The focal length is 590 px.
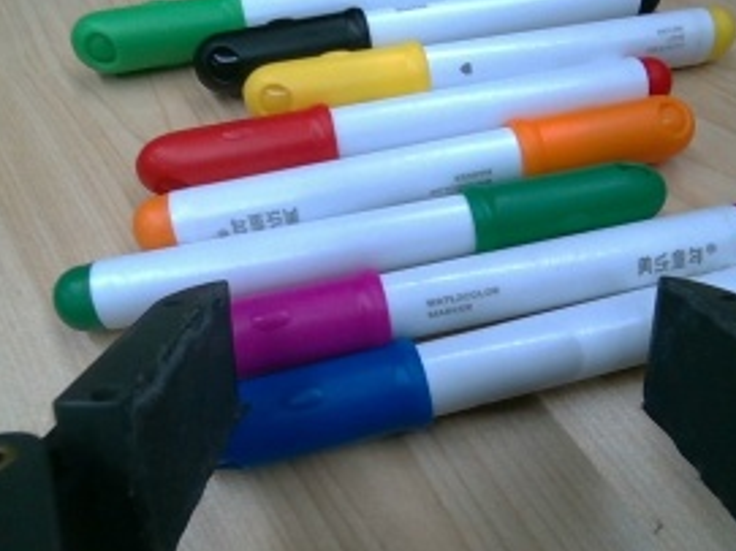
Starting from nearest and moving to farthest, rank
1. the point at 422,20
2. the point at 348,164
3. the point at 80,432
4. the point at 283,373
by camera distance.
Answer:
the point at 80,432 → the point at 283,373 → the point at 348,164 → the point at 422,20

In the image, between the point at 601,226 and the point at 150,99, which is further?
the point at 150,99

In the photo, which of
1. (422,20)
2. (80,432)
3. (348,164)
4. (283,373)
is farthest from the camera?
(422,20)

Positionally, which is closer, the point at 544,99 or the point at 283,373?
the point at 283,373

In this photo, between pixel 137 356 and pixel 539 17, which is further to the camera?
pixel 539 17

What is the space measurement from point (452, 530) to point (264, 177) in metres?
0.084

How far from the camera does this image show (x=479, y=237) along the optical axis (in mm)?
126

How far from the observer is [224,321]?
0.087 meters

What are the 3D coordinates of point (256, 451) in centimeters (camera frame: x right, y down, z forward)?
(-2.0, 3.2, 10.8)

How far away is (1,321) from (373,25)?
116mm

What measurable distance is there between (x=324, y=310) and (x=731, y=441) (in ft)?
0.232

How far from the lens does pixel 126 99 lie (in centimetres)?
16.8

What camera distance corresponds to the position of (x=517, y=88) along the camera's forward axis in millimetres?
145

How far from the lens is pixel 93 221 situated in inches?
5.80

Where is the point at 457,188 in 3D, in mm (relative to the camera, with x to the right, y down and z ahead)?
(21, -20, 135)

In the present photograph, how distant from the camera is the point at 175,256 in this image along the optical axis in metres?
0.125

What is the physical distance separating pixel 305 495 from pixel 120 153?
10.1 centimetres

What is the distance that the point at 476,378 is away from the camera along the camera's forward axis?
0.361 feet

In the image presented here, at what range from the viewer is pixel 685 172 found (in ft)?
0.488

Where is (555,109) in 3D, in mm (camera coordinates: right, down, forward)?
(46, -41, 142)

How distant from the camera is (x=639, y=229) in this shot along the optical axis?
0.124 meters

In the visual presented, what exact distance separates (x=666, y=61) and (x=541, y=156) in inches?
2.25
